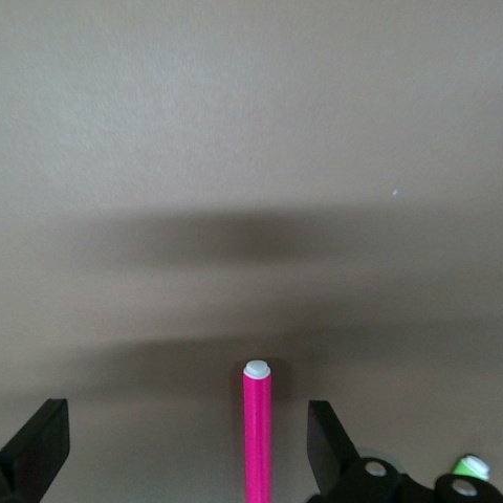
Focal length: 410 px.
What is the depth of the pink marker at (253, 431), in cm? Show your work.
Actual size: about 1.6 cm
Opposite edges: (244, 431), (270, 431)
Apparent size = 270 - 244 = 26 px
Distance from the camera = focal length * actual size / apparent size = 410 * 1.6 / 26 = 25.2 cm
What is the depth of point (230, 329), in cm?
23.5
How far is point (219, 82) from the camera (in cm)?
20.6
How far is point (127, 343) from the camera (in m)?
0.23
